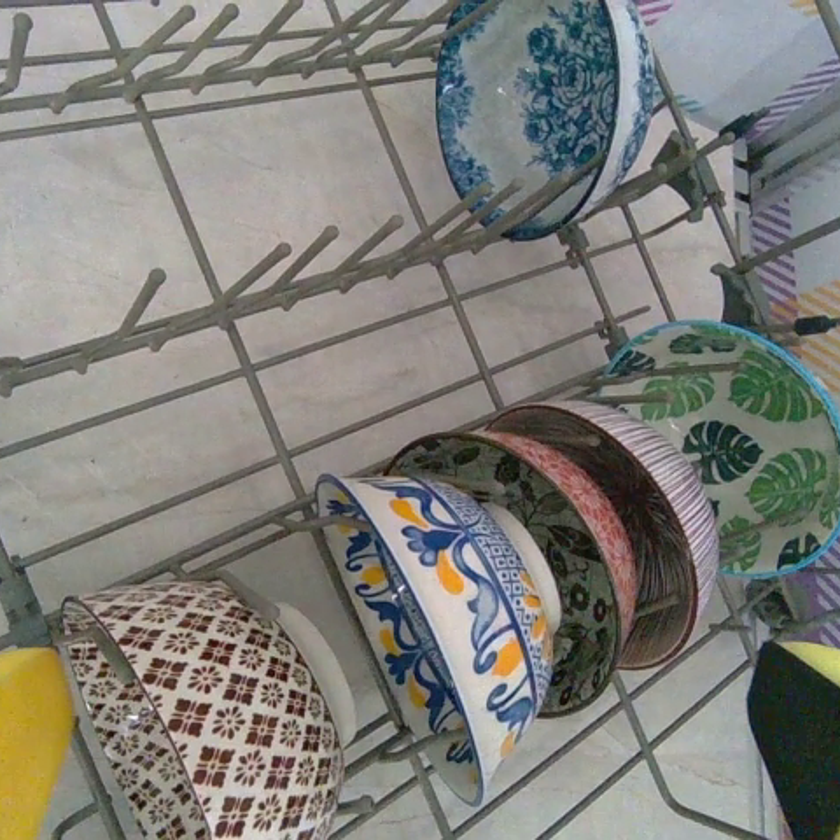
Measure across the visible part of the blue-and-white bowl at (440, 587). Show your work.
True size ≈ 9.0 cm
Opposite edges: (390, 478), (512, 746)
Apparent size = √((512 - 390)² + (746 - 478)²) = 294 px
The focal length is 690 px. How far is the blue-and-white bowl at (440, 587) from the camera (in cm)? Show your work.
Distance from the camera = focal length × true size / apparent size = 690 × 9.0 / 294 = 21.1 cm
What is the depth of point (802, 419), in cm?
30.3
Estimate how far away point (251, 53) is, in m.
0.32
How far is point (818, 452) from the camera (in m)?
0.30
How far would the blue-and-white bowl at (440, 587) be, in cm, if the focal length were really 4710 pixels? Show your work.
Distance from the camera = focal length × true size / apparent size = 4710 × 9.0 / 294 = 144.2 cm
